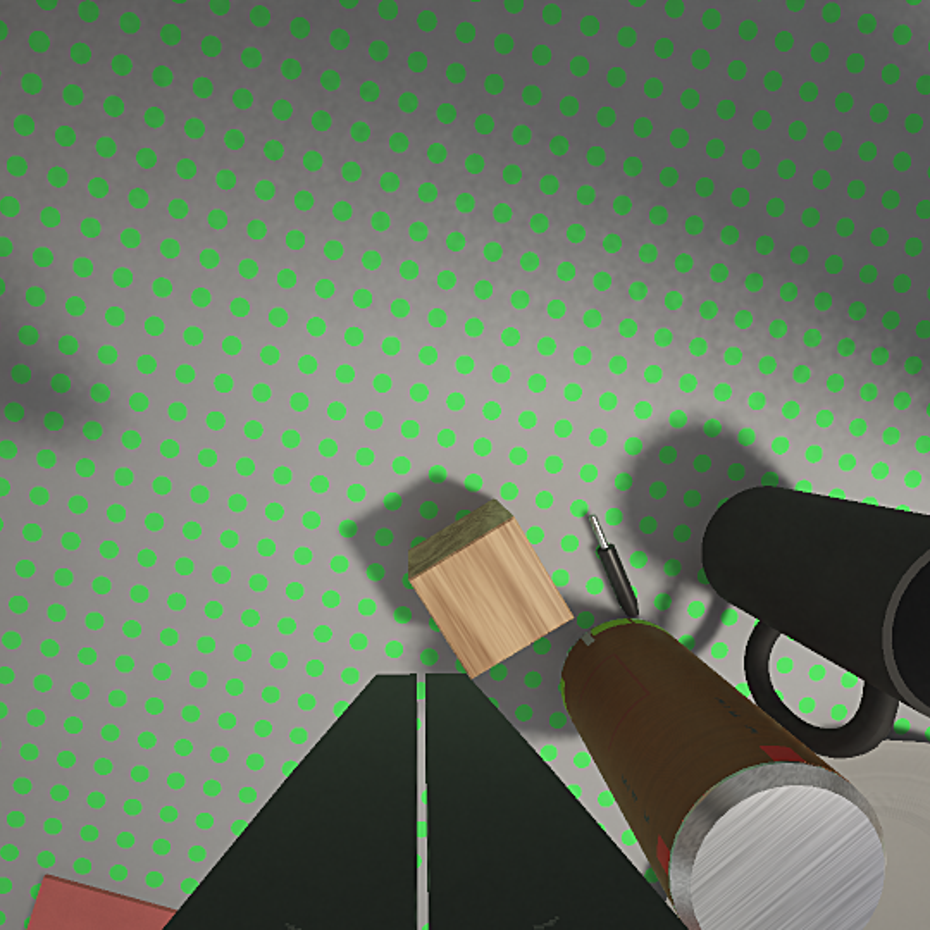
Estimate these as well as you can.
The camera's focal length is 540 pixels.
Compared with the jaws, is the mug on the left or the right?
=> Horizontally, the mug is offset from the gripper to the right.
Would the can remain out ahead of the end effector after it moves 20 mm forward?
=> Yes.
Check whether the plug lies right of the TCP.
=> Yes.
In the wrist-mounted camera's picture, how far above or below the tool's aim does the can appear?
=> In the wrist view, the vertical jog that puts the tool tip in line with the can is 55 mm down.
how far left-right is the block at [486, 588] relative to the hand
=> The arm's lateral step to align the jaws with the block at [486, 588] is 27 mm right.
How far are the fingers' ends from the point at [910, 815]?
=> The Euclidean distance from the gripper fingertips to the point at [910, 815] is 347 mm.
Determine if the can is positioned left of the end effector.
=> No.
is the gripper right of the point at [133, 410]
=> Yes.
